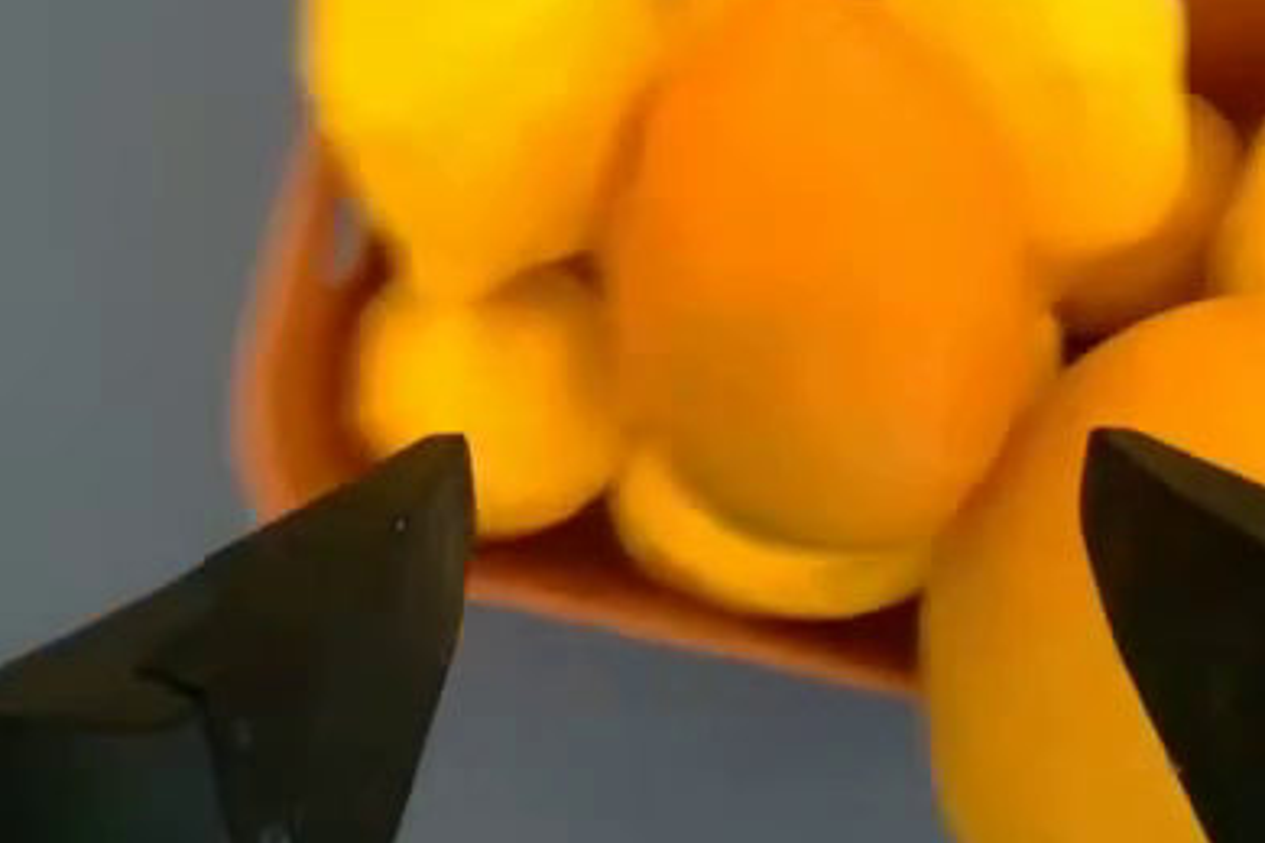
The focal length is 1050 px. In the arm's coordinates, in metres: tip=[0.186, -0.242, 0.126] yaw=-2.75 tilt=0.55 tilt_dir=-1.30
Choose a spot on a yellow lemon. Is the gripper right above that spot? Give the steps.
Yellow lemon: at (488, 368)
Going straight down, the gripper lands at: (729, 495)
Gap right in the picture ≈ -0.035 m
Gap up in the picture ≈ 0.020 m
Picture right, in the arm's axes = (cos(yaw), sin(yaw)) = (cos(-2.75), sin(-2.75)) = (-0.924, -0.382)
Picture up, in the arm's axes = (-sin(yaw), cos(yaw)) = (0.382, -0.924)
Move = gap right × picture right + gap up × picture up = -0.035 × (-0.924, -0.382) + 0.020 × (0.382, -0.924) = (0.040, -0.005) m
New position = tip + move = (0.186, -0.242) + (0.040, -0.005) = (0.226, -0.247) m
Length of the move = √(0.040² + (-0.005)²) = 0.040 m
Lined up (within 0.02 m)? 0.040 ≥ 0.02, so no
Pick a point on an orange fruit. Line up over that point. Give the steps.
Orange fruit: at (835, 325)
Going straight down, the gripper lands at: (729, 495)
Gap right in the picture ≈ 0.012 m
Gap up in the picture ≈ 0.021 m
Picture right, in the arm's axes = (cos(yaw), sin(yaw)) = (cos(-2.75), sin(-2.75)) = (-0.924, -0.382)
Picture up, in the arm's axes = (-sin(yaw), cos(yaw)) = (0.382, -0.924)
Move = gap right × picture right + gap up × picture up = 0.012 × (-0.924, -0.382) + 0.021 × (0.382, -0.924) = (-0.003, -0.024) m
New position = tip + move = (0.186, -0.242) + (-0.003, -0.024) = (0.183, -0.266) m
Length of the move = √((-0.003)² + (-0.024)²) = 0.024 m
Lined up before the move (within 0.02 m)? 0.024 ≥ 0.02, so no
